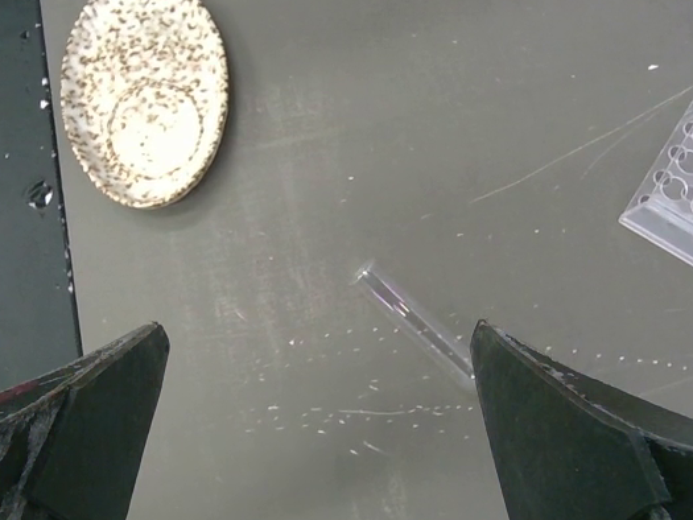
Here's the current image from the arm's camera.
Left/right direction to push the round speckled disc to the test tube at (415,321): right.
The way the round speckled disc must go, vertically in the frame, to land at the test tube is down.
